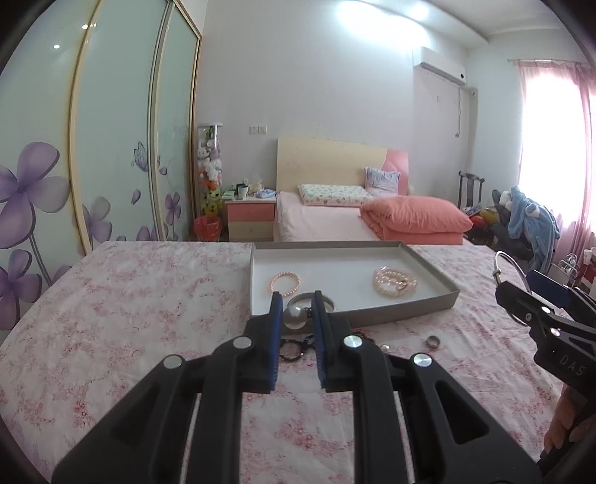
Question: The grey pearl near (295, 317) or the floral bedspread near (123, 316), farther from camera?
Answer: floral bedspread

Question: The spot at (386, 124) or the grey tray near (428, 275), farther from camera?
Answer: spot at (386, 124)

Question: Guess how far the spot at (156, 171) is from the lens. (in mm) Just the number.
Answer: 1313

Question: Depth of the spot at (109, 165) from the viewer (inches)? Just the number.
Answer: 32.6

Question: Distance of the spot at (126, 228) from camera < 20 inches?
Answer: No

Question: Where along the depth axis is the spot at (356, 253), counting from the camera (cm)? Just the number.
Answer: 46.9

